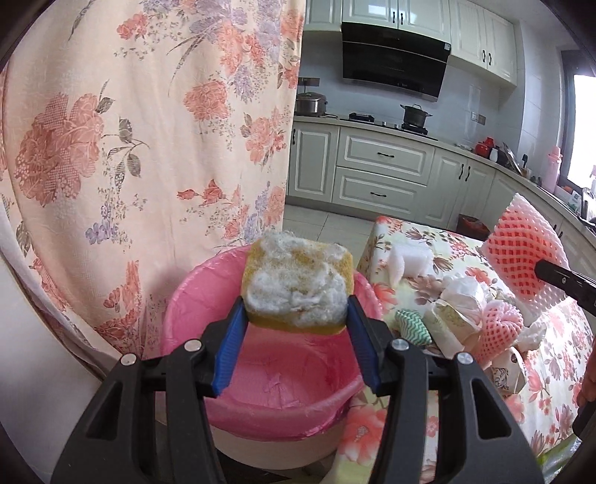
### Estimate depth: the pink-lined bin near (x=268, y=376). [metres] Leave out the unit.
0.27

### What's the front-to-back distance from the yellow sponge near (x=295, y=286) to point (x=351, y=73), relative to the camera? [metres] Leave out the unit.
1.45

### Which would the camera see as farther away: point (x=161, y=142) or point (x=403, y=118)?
point (x=403, y=118)

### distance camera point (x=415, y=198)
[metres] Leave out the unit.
1.61

